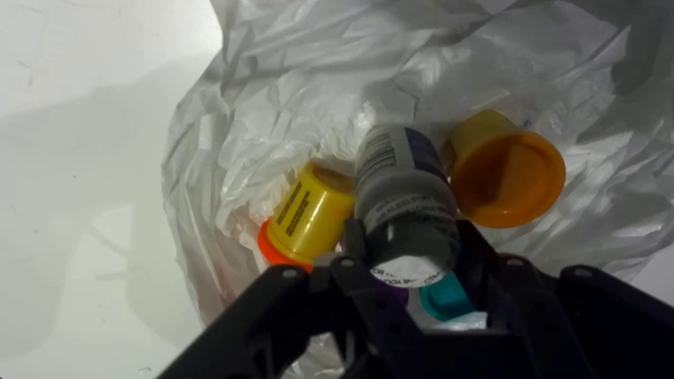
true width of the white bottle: 1.6 inches.
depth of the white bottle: 6.1 inches.
